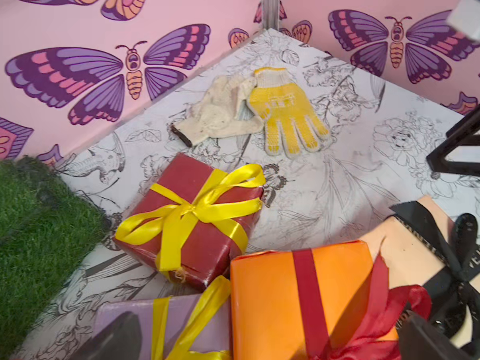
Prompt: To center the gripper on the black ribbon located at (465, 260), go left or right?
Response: right

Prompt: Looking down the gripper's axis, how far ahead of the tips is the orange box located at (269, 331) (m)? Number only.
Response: 0.087

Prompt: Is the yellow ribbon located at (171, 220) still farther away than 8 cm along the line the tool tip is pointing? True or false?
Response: true

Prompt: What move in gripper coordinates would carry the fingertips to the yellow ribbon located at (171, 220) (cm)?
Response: left 11.8, then down 9.9, then forward 19.9

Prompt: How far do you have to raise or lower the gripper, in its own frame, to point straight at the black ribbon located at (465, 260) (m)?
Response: down 0.126

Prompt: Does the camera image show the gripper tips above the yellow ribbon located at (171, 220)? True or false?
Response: false

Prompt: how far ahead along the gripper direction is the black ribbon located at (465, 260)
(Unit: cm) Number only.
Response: 16.6

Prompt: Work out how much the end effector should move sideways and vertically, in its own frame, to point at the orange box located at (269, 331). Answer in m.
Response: left 0.002, then down 0.128

